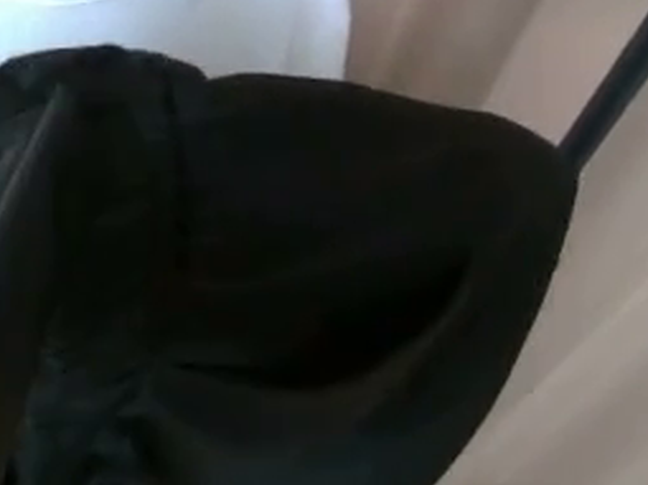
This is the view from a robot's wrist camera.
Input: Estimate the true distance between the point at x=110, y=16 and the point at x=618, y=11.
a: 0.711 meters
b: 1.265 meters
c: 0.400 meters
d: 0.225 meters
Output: c: 0.400 meters
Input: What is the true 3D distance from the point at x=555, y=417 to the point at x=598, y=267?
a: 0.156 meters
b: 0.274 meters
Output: b: 0.274 meters
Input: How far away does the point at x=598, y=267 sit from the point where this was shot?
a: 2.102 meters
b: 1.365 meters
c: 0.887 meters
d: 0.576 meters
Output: c: 0.887 meters
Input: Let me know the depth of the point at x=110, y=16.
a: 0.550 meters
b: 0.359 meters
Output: a: 0.550 meters
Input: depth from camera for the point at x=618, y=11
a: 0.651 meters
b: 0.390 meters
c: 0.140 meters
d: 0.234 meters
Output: a: 0.651 meters
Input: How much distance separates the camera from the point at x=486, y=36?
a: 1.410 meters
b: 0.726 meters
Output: b: 0.726 meters
